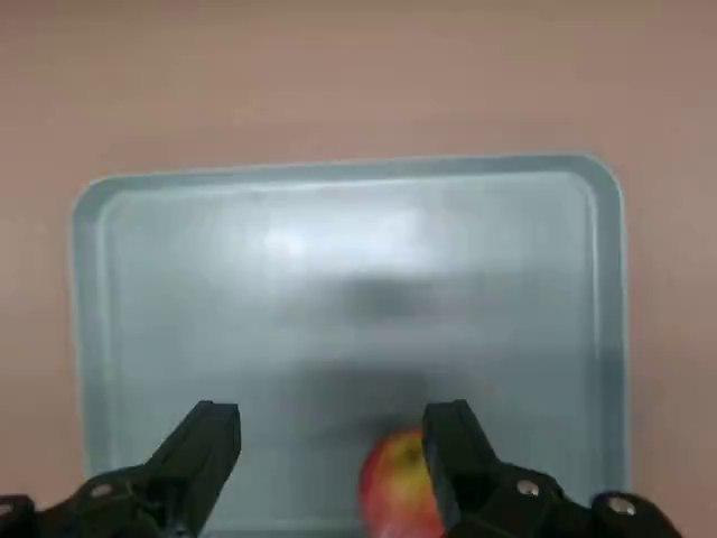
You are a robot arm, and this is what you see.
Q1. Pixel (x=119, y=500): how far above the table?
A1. Relative to the table, the height of pixel (x=119, y=500) is 20.1 cm.

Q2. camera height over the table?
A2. The lens's height over the table is 28.5 cm.

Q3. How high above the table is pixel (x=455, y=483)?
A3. Pixel (x=455, y=483) is 18.9 cm above the table.

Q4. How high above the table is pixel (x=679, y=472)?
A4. Measured up from the table, pixel (x=679, y=472) is at 0.0 cm.

